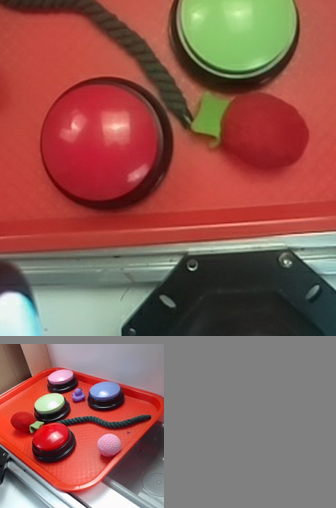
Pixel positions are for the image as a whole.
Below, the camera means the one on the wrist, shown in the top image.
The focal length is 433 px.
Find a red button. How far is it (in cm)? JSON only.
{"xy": [105, 139], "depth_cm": 25.3}
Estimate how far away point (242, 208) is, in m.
0.289
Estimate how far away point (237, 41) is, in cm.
26.4
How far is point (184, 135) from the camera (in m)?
0.291
